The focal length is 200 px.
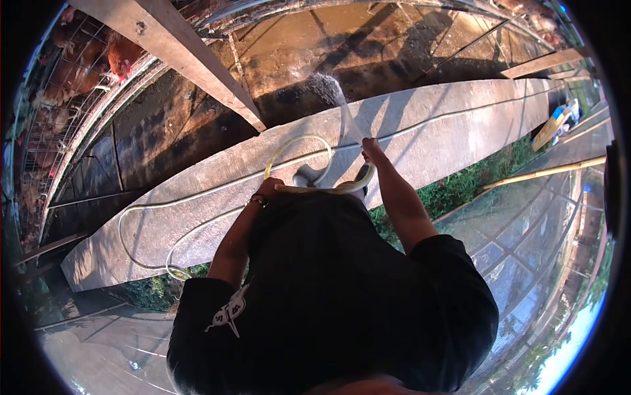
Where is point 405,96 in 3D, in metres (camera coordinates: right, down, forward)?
(0.699, -0.692, 1.240)

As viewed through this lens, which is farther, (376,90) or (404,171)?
(376,90)

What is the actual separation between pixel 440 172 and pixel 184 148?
232.4 cm

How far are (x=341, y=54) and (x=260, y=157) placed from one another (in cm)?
132.5

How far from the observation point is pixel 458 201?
6.393 feet

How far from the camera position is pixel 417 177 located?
1421mm

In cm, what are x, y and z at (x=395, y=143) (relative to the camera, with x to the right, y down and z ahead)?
(62.2, -34.6, 135.3)

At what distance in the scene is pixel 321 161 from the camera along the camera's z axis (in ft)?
4.34

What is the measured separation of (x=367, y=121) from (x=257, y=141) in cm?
76.6

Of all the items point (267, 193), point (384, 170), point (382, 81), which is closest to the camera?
point (384, 170)

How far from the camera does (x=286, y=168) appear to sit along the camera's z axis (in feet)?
4.42

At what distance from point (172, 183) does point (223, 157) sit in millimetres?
502

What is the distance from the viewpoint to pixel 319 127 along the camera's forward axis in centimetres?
129.6

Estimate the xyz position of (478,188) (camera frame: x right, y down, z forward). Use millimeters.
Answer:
(2273, -39, 2021)

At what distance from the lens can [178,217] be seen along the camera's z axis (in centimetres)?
137.4

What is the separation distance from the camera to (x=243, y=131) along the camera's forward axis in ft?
5.77

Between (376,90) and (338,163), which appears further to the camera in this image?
(376,90)

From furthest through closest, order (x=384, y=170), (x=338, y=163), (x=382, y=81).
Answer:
(x=382, y=81) > (x=338, y=163) > (x=384, y=170)

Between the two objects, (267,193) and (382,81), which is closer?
(267,193)

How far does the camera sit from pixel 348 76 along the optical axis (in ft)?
5.50

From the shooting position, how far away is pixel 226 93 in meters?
0.58

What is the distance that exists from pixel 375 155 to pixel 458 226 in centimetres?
195.8

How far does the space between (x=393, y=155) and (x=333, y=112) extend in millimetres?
536
